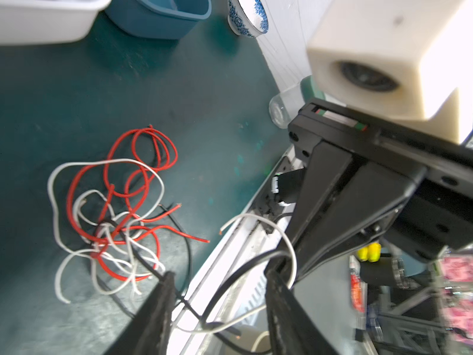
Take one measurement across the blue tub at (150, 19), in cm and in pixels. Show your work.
Physical size: about 12.2 cm
Edge pixels: (111, 19), (203, 19)
Size in pixels = 203 - 111 = 92 px
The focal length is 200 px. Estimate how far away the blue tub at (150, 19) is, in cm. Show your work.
Depth = focal length * physical size / size in pixels = 200 * 12.2 / 92 = 26.5 cm
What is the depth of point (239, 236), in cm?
33.3
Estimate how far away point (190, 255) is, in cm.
26.3
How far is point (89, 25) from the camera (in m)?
0.211
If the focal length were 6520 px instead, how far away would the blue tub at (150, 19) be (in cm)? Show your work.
Depth = focal length * physical size / size in pixels = 6520 * 12.2 / 92 = 864.6 cm
